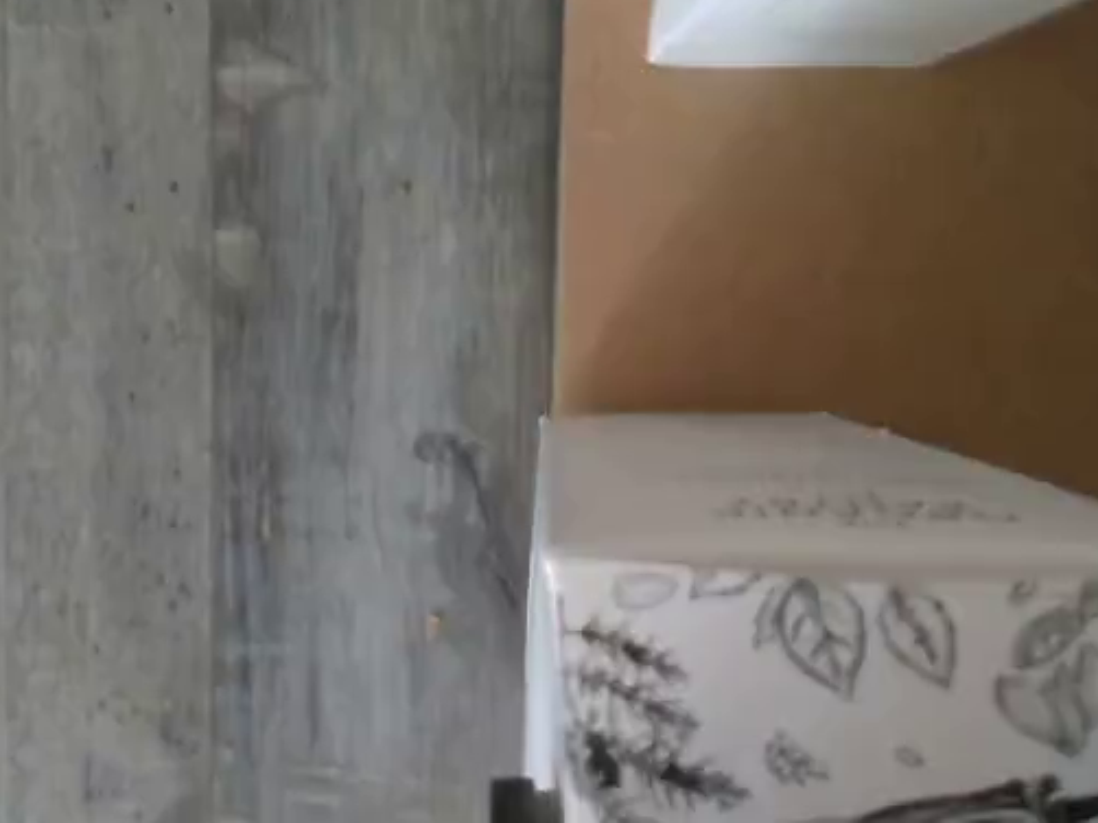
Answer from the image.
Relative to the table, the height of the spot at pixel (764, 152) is 0.0 centimeters.
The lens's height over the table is 30.7 centimeters.
